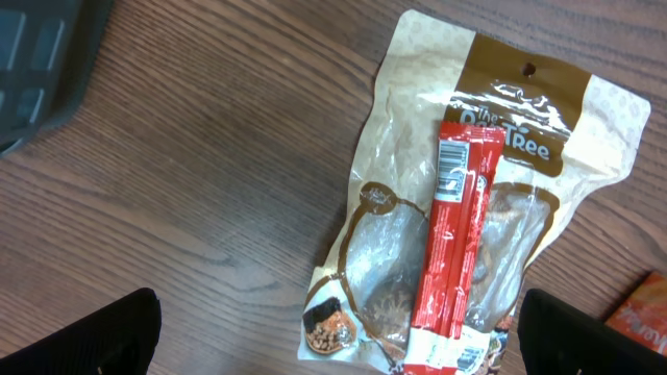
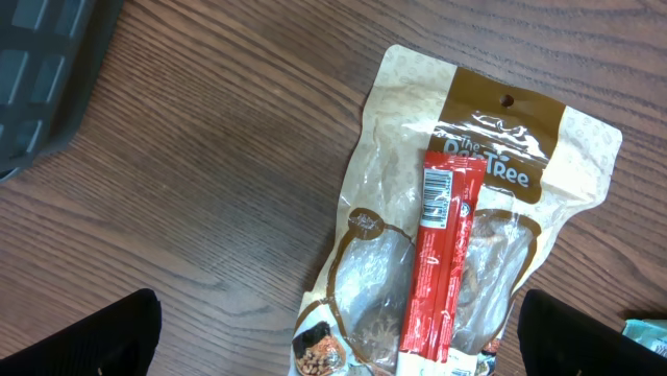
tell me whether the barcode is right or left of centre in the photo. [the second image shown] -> right
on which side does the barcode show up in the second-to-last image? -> right
